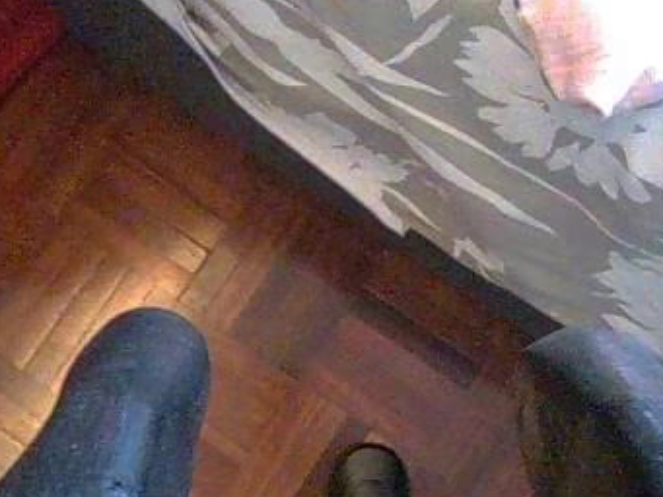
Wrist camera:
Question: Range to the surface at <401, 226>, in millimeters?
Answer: 523 mm.

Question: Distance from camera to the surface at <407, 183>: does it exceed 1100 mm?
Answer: No.

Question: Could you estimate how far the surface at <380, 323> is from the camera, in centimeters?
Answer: 70.7 cm.

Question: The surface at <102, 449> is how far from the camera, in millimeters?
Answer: 67 mm.

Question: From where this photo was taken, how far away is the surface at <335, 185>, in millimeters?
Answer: 568 mm.

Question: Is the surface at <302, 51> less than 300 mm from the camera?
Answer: No.

